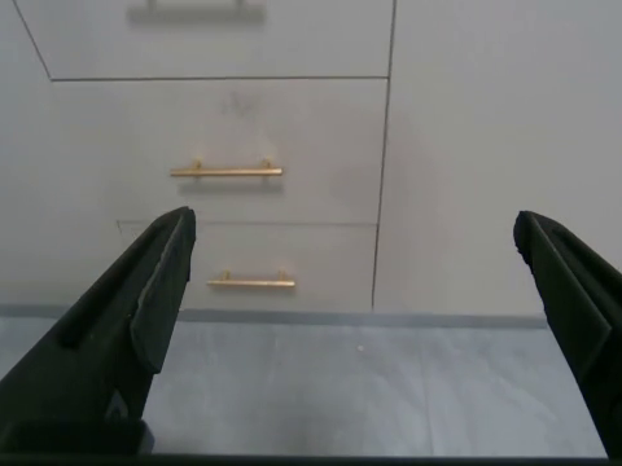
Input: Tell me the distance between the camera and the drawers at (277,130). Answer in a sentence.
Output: The distance from the camera to the drawers at (277,130) is 0.489 m.
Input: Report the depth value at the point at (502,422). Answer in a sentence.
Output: The distance from the camera to the point at (502,422) is 0.641 m.
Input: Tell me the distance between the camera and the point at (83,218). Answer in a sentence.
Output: The range from the camera to the point at (83,218) is 0.611 m.
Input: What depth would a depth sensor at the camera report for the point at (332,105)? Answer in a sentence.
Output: From the lens, the point at (332,105) is about 0.461 m away.
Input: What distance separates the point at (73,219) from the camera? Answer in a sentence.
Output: The distance between the lens and the point at (73,219) is 0.615 m.
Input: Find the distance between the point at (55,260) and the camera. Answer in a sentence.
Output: The range from the camera to the point at (55,260) is 0.681 m.
